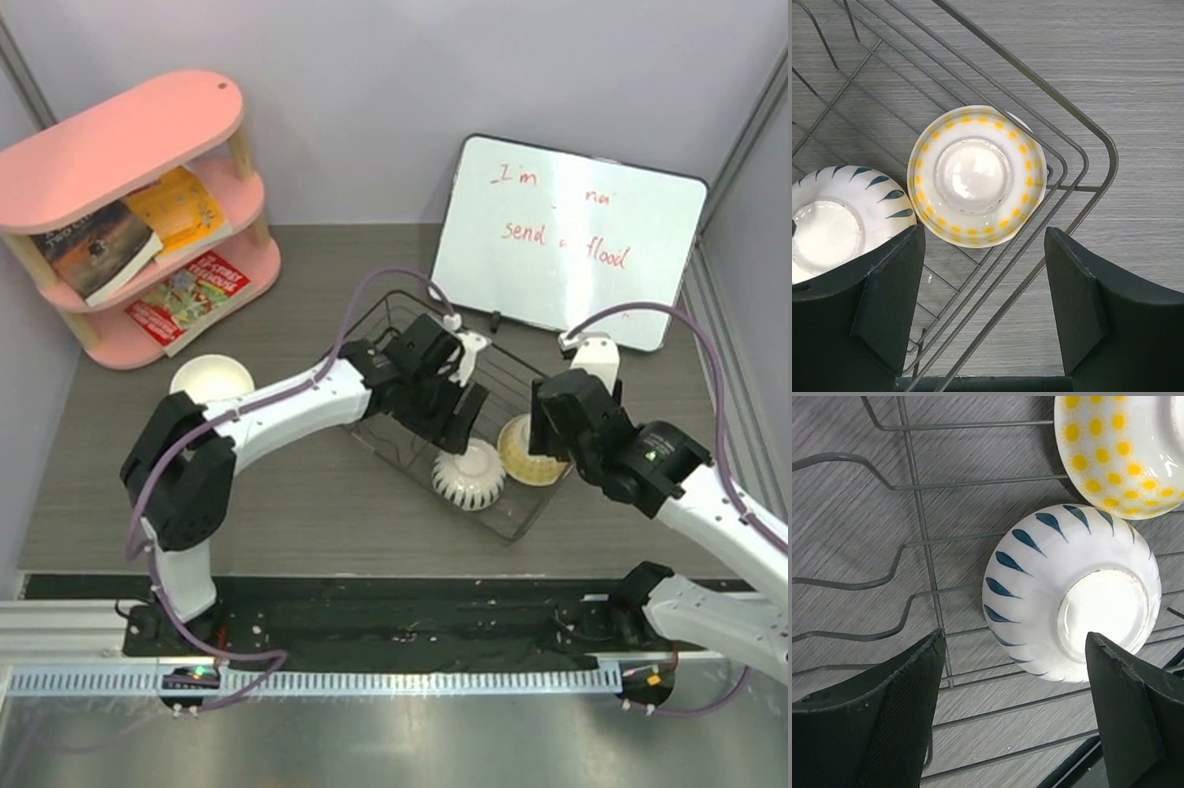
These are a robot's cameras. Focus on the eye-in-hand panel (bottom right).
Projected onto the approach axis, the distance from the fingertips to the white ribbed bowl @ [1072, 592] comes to 0.02 metres.
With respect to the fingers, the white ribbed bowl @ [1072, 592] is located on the right.
